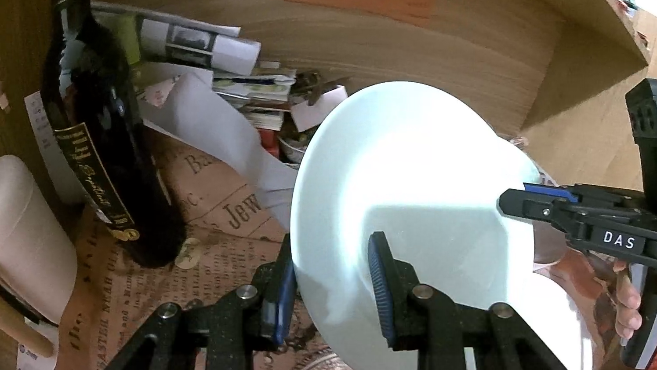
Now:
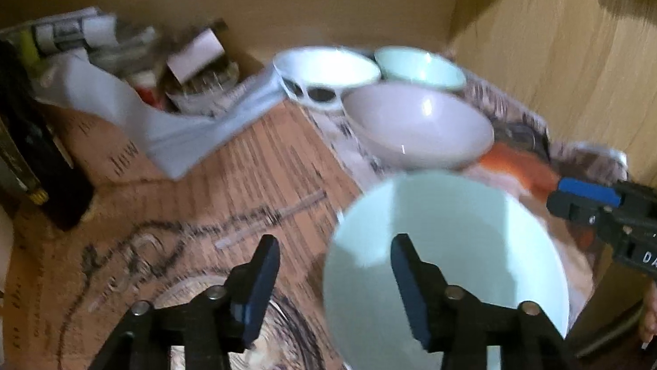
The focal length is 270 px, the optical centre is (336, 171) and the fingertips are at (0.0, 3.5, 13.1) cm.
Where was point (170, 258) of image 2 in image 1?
[308, 332]
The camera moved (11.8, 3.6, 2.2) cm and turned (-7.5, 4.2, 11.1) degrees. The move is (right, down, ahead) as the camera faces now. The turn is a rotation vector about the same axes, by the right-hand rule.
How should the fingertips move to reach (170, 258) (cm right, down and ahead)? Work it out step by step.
Match in image 1: (308, 332)
Lens distortion: too large to triangulate
Estimated depth ≈ 17.7 cm
Right of the camera ≈ -13.2 cm
Down from the camera ≈ 7.0 cm
From the fingertips = (right, down, depth) − fingertips = (-13.2, 7.0, 17.7) − (0.0, 3.5, 13.1) = (-13.2, 3.5, 4.6) cm
Would closing now pinch that exact spot? no
